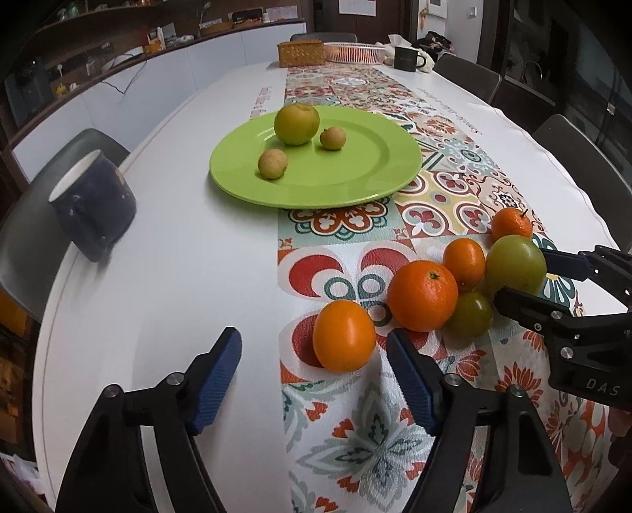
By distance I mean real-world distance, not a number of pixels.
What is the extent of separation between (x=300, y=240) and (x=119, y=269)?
171mm

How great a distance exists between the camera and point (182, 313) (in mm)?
148

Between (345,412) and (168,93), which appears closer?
(345,412)

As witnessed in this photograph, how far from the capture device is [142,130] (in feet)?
2.771

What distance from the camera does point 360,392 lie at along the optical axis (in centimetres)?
11.7

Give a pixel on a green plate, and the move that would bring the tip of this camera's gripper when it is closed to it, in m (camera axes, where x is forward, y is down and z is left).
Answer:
(355, 173), offset (0.081, -0.122, -0.039)

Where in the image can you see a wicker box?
[301, 53]

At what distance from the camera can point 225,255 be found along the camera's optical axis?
173 mm

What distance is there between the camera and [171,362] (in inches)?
5.05

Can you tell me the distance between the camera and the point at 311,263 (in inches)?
6.48

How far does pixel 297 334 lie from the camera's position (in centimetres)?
13.8

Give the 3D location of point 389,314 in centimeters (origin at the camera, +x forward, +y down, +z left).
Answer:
(14.1, 2.8, -4.7)

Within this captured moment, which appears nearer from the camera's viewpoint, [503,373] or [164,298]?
[503,373]

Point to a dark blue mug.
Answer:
(93, 205)

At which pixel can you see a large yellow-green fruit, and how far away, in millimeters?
(296, 124), 212 millimeters

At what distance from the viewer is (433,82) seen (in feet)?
1.715

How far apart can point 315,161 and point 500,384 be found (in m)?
0.246

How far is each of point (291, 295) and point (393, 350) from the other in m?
0.072

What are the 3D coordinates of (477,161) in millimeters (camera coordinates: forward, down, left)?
(241, -139, -214)

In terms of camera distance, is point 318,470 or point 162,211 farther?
point 162,211

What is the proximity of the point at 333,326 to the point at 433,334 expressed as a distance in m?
0.068

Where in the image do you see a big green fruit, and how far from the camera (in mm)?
[515, 264], 109 mm
